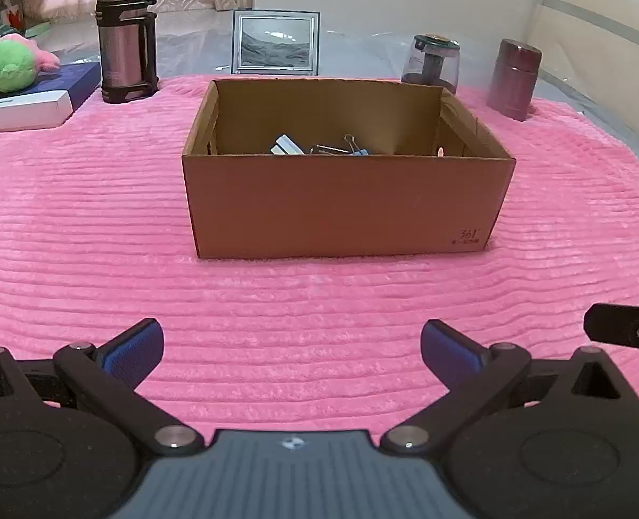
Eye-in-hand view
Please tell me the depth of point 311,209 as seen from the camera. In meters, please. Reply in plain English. It's roughly 0.383 m from the lens.
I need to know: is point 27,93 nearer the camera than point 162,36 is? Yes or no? yes
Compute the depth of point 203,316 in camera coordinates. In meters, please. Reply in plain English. Close to 0.358 m.
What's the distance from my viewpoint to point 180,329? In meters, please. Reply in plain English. Looks like 0.344 m.
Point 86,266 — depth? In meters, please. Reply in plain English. 0.383 m, roughly.
